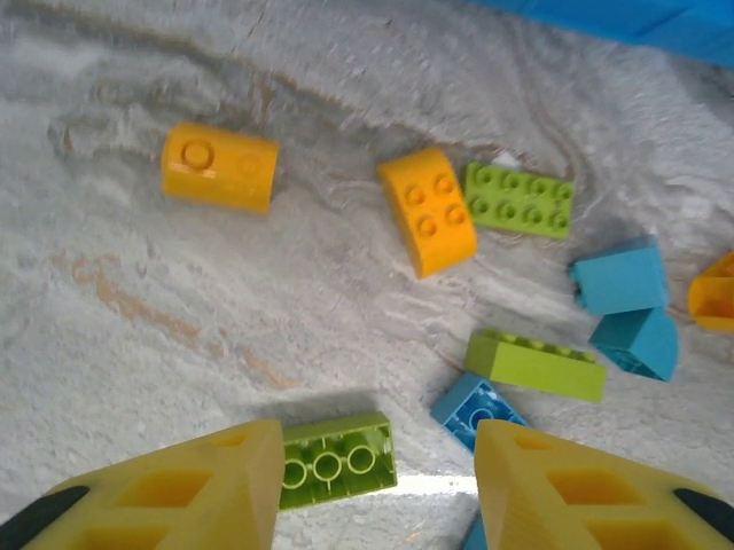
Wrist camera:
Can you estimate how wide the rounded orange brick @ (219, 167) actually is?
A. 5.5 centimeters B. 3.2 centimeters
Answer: B.
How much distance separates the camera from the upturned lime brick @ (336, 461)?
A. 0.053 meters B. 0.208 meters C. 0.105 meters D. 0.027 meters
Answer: B.
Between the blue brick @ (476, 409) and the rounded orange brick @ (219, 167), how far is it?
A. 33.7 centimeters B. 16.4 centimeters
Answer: B.
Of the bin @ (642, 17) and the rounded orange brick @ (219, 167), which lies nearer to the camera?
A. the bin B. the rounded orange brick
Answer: B.
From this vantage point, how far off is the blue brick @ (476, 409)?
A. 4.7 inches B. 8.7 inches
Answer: B.
